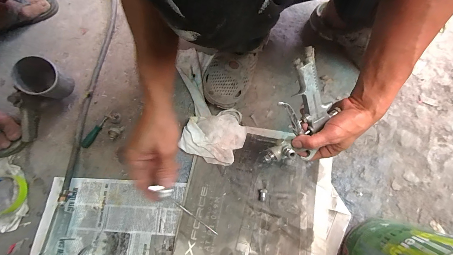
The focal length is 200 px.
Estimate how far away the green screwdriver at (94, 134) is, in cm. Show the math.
Edges: (109, 116), (81, 147)
Real span across the line of sight ~ 10.0 cm
Span in the image = sqrt((109 - 81)**2 + (147 - 116)**2) = 42 px
Depth = focal length * real span / span in the image = 200 * 10.0 / 42 = 47.6 cm
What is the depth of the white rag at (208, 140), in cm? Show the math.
Edges: (180, 138), (246, 137)
Real span across the line of sight ~ 15.2 cm
Span in the image = sqrt((246 - 180)**2 + (138 - 137)**2) = 66 px
Depth = focal length * real span / span in the image = 200 * 15.2 / 66 = 46.1 cm
